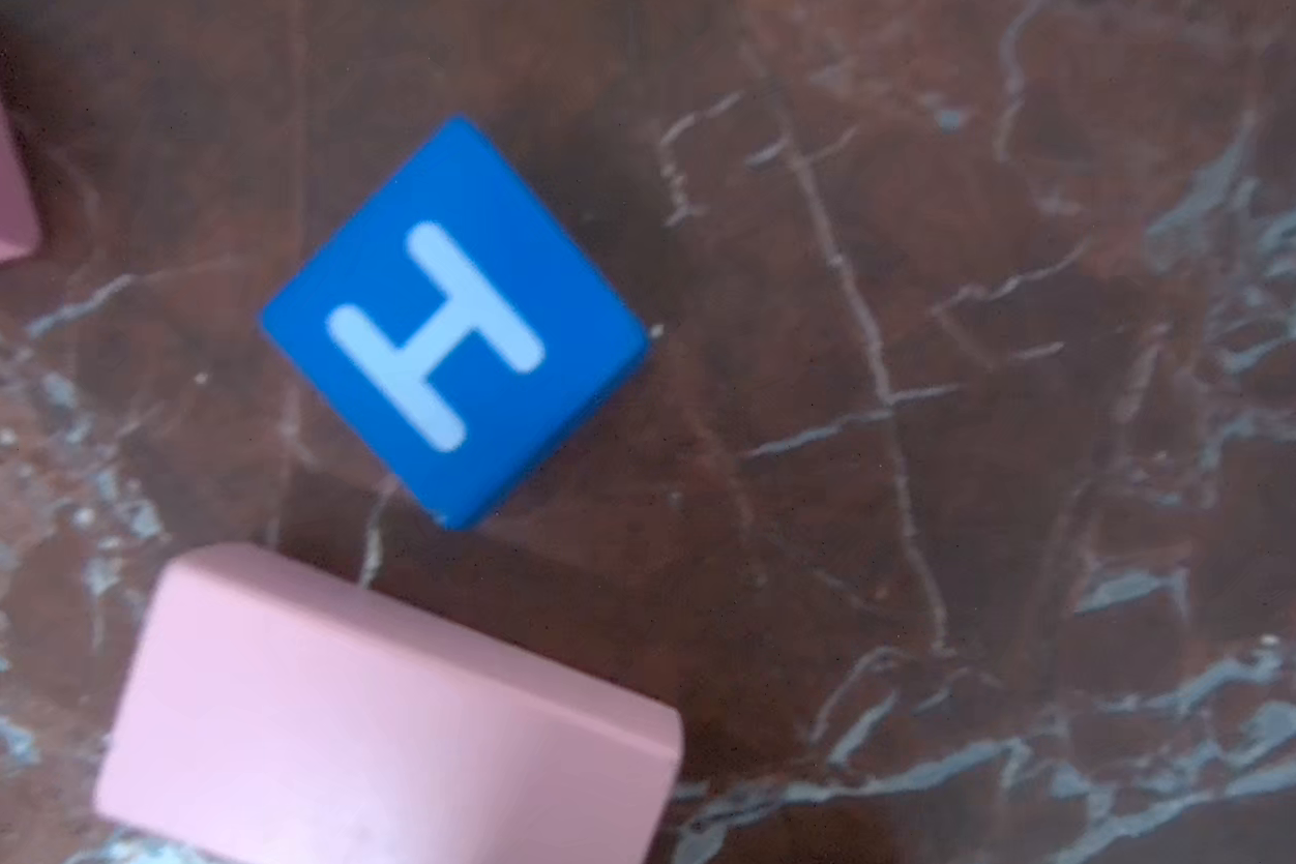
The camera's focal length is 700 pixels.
[request] Reading the image from its top edge downward, does the blue cube at (453, 322) come before the pink block at (385, 757)?
(A) no
(B) yes
[reply] B
[request] Hit the blue cube at (453, 322) sideways toward the farthest side edge of the frame. Which way is that, left or right?
(A) right
(B) left
[reply] A
